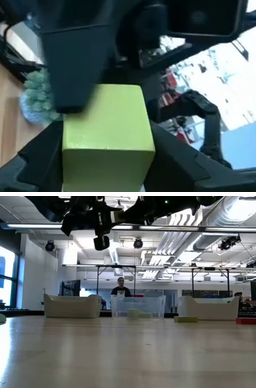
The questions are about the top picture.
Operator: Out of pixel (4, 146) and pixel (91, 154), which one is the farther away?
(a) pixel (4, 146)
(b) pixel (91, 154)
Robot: a
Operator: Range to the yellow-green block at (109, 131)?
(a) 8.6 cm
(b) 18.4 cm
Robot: a
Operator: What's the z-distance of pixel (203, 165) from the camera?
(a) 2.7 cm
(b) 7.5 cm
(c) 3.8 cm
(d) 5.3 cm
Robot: b
